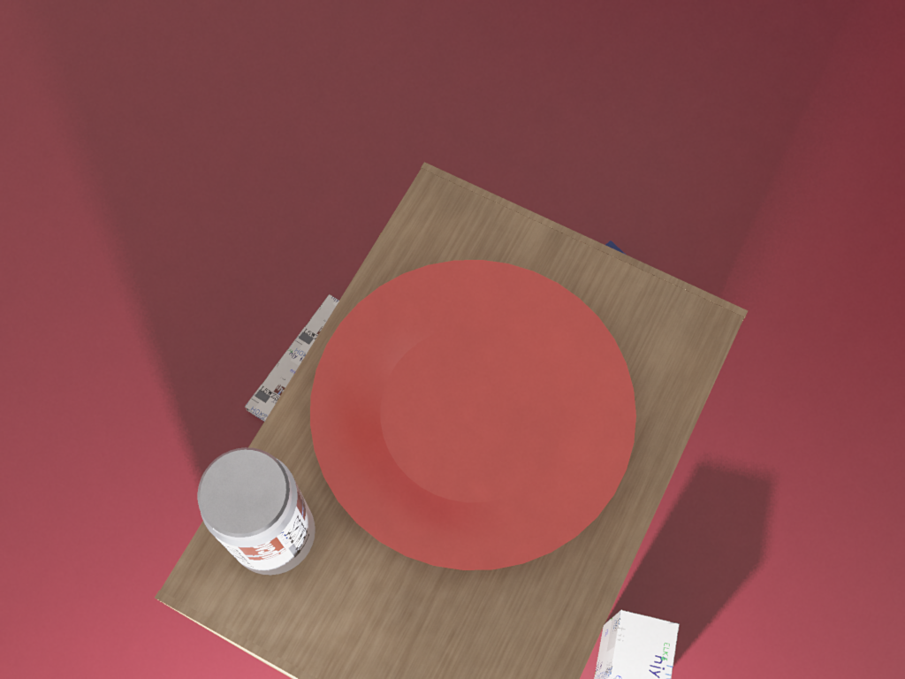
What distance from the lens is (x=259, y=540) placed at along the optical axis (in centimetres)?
66.2

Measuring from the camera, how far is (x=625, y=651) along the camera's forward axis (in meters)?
1.113

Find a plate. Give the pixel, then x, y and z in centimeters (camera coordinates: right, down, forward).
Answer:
(473,415), at (1.6, 5.8, 80.7)

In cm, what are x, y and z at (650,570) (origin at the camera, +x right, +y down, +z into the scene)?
(24.1, 28.1, 128.0)

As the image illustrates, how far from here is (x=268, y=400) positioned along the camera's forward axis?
134.1 cm

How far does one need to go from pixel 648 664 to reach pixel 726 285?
1.796ft

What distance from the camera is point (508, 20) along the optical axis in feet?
5.206

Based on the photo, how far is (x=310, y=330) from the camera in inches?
54.24

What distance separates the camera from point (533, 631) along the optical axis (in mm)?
751

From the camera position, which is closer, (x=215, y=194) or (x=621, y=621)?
(x=621, y=621)

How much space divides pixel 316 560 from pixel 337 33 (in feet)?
3.347

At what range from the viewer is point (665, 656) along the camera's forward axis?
1.112m

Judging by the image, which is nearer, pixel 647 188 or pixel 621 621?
pixel 621 621

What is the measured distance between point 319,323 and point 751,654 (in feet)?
2.208

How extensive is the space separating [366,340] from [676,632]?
0.530m

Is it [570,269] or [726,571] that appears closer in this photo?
[570,269]

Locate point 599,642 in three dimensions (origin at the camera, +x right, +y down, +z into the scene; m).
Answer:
(0.174, 0.359, 1.248)

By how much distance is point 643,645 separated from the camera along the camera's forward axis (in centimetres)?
111.6
